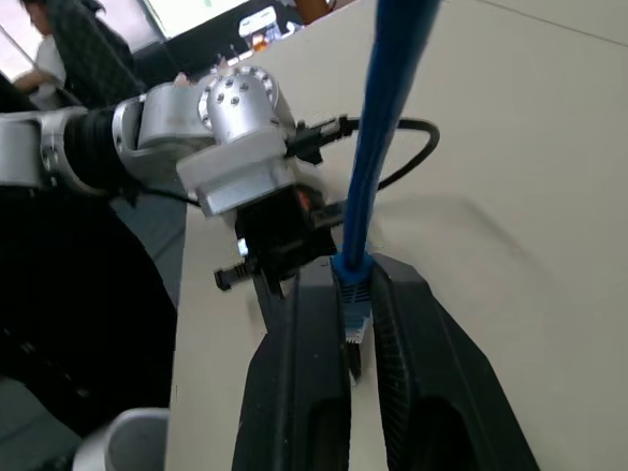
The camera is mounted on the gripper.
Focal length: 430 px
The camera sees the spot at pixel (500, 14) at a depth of 0.427 m.
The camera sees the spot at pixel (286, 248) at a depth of 0.236 m.
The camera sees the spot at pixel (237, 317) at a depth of 0.283 m.
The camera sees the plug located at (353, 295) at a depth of 0.096 m.
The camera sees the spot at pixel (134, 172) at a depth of 0.299 m.
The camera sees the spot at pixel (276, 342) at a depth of 0.067 m.
